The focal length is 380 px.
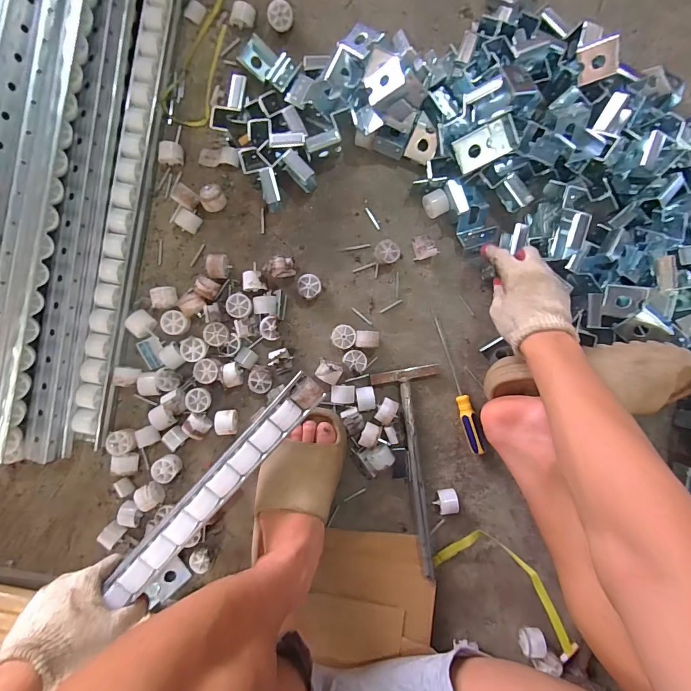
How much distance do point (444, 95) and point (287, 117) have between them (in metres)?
0.23

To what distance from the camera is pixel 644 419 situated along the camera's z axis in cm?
58.4

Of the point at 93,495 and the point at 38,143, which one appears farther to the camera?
the point at 93,495

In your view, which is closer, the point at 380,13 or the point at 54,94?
the point at 54,94

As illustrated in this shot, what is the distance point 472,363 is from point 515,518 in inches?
9.43

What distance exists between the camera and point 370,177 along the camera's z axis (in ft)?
1.87

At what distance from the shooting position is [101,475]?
570mm

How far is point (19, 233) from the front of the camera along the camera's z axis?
0.46 meters

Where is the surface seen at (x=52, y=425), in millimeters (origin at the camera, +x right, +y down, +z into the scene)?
(-391, 107, 503)

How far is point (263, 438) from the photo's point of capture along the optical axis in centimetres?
46.2

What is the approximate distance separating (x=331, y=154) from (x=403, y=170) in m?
0.11

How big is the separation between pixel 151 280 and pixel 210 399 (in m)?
0.20

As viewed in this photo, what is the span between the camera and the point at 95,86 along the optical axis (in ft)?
1.61

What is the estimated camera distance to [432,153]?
54.5cm

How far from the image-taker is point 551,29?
53.1 cm

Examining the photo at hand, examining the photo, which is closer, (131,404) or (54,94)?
(54,94)

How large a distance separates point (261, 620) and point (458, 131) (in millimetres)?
601

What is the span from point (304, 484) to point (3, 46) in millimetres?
642

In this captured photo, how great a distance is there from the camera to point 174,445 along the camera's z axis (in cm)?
55.7

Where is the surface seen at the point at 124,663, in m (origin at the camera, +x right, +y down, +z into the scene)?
(-0.132, 0.190, 0.224)

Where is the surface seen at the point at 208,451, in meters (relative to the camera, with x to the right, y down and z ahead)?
(-0.207, 0.159, 0.565)
